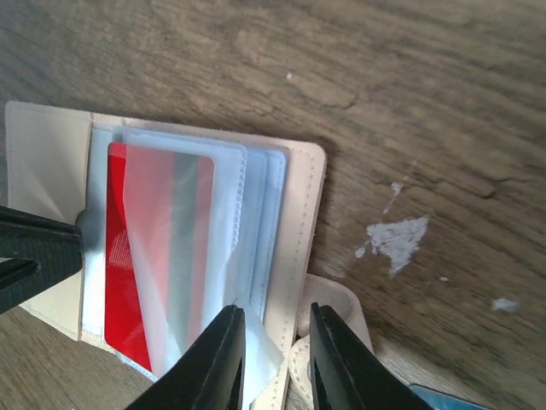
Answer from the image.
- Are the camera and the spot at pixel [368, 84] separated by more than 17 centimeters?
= No.
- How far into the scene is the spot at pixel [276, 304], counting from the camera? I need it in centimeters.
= 10.9
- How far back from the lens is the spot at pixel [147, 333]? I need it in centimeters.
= 12.6
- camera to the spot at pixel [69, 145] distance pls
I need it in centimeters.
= 14.3
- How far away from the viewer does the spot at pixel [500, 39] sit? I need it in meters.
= 0.082
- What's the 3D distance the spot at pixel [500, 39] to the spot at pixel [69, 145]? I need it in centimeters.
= 15.7
